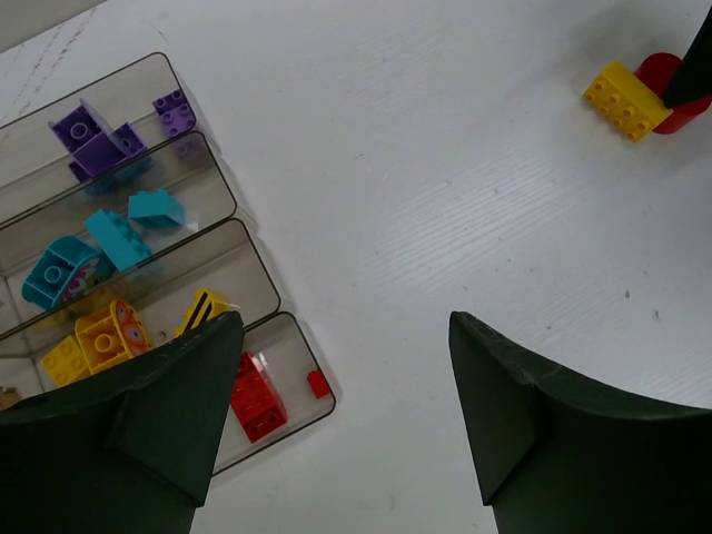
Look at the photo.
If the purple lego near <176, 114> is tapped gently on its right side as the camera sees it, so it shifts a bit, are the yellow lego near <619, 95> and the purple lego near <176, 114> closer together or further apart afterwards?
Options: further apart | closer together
further apart
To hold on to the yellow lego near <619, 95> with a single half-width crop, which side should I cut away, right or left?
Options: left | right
left
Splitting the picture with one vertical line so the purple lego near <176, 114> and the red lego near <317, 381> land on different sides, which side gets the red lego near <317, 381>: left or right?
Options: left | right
right
